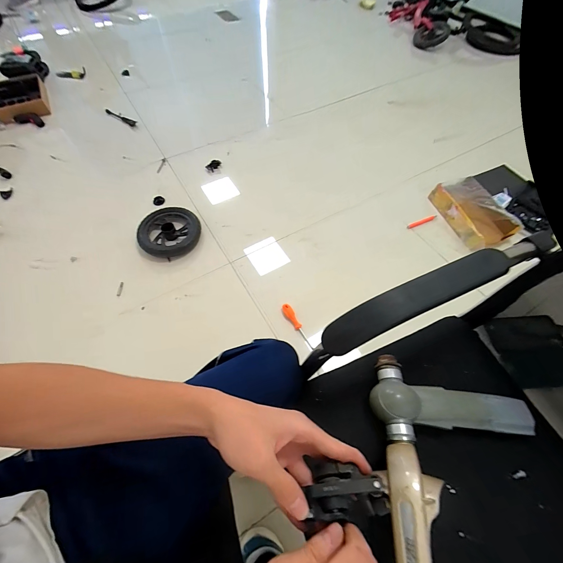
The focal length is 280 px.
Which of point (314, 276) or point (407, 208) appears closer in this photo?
point (314, 276)

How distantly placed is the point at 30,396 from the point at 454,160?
1942mm

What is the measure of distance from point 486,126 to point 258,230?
1489mm

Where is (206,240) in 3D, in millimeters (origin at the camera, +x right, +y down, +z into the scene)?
(-329, -179, 1212)

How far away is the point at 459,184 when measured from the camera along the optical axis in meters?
1.394

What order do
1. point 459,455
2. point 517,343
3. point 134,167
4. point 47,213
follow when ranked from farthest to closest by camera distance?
point 134,167 → point 47,213 → point 517,343 → point 459,455

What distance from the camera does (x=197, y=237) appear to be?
1210mm

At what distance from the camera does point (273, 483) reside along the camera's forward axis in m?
0.234

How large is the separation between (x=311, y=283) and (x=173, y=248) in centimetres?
60.2

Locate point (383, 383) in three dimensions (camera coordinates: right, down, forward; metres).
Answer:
(0.170, 0.169, 0.461)

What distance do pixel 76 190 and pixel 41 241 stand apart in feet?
1.109

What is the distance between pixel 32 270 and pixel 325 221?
4.044 feet

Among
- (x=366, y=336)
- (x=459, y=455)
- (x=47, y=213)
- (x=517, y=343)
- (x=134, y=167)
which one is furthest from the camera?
(x=134, y=167)

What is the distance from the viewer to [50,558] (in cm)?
28.2

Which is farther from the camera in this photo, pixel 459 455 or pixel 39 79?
pixel 39 79

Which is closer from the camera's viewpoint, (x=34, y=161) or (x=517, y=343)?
(x=517, y=343)

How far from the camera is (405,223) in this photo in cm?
130.7

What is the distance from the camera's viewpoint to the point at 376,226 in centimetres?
126.5

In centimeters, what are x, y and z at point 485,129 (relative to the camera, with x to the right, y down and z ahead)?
(119.3, -89.0, 161.9)

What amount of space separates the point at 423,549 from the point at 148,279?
114.9 cm

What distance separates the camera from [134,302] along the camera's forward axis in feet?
3.548

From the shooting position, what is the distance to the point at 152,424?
0.265 meters

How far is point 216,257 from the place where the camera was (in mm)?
1175
